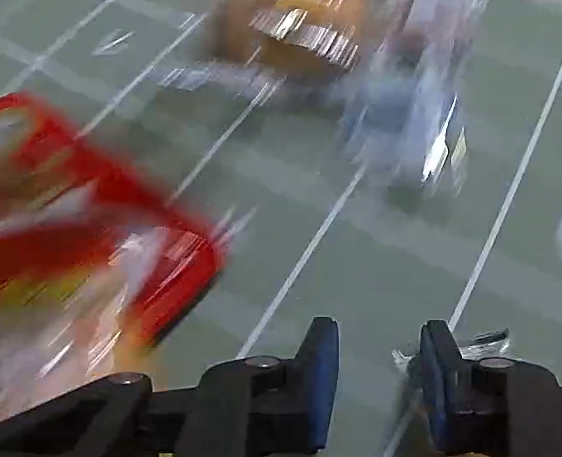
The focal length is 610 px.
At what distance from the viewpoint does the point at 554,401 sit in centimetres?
8.0

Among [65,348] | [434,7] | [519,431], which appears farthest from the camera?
[434,7]

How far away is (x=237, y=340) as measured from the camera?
17.1 cm

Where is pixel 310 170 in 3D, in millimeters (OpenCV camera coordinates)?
(9, -19, 203)

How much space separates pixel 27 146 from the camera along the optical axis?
0.628 ft

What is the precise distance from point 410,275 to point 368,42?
105mm

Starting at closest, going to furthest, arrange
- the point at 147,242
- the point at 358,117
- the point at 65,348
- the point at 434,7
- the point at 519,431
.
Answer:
1. the point at 519,431
2. the point at 65,348
3. the point at 147,242
4. the point at 358,117
5. the point at 434,7

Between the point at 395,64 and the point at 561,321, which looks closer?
the point at 561,321

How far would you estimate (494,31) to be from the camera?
237mm

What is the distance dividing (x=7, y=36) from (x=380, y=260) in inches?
7.71

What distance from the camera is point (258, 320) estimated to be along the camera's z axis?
17.4 centimetres

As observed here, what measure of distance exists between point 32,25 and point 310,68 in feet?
0.446

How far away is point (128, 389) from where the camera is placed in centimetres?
9.0

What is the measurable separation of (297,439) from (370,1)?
209mm

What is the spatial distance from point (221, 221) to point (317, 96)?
0.062 metres

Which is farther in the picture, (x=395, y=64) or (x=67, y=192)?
(x=395, y=64)

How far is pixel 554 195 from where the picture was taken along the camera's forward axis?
0.190m

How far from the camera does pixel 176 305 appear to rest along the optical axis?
0.559 ft

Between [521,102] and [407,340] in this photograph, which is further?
[521,102]

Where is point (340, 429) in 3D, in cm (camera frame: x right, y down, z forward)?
(1.4, 5.2, 15.5)

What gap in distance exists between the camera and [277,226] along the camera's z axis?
191mm

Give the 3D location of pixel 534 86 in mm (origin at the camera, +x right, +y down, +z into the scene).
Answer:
(96, -54, 219)

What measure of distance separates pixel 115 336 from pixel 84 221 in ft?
0.117
